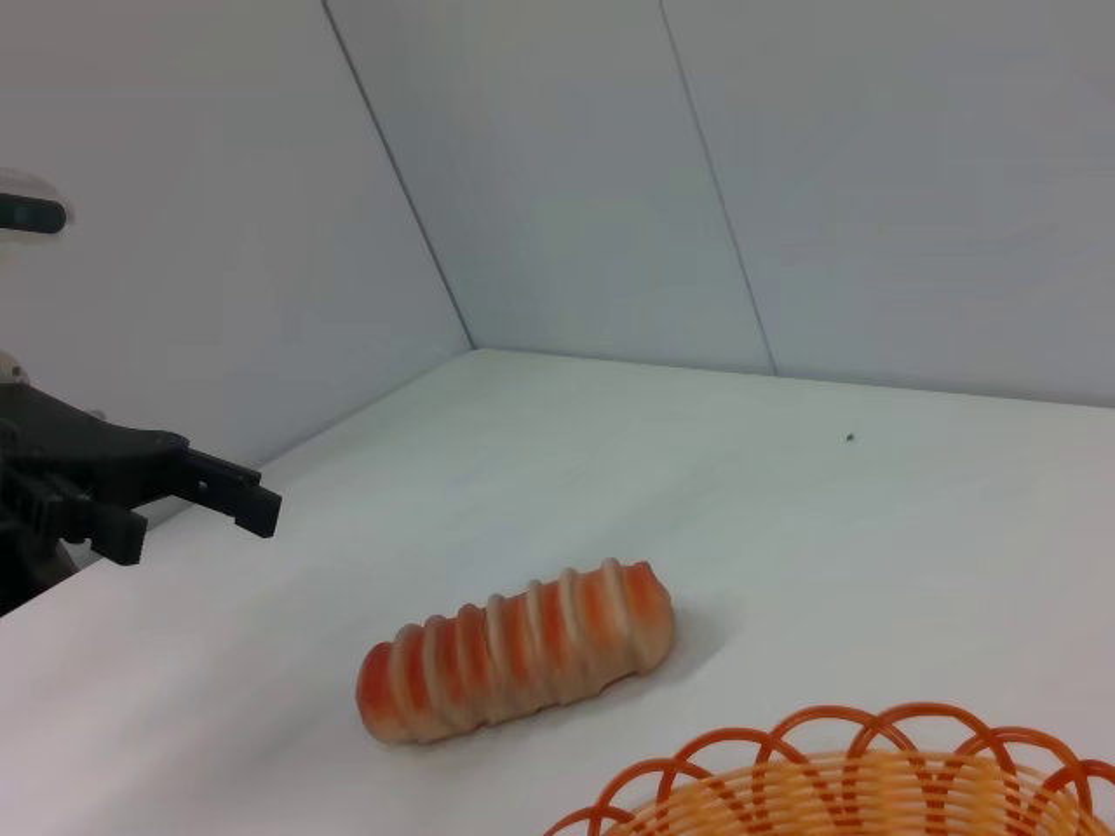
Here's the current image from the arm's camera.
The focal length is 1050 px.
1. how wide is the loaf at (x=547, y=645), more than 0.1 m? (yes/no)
no
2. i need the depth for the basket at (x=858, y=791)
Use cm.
31.9 cm
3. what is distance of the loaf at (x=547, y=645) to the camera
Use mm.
444 mm
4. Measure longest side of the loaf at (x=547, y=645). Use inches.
5.6 in
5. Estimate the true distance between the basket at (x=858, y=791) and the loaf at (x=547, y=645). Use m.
0.158 m
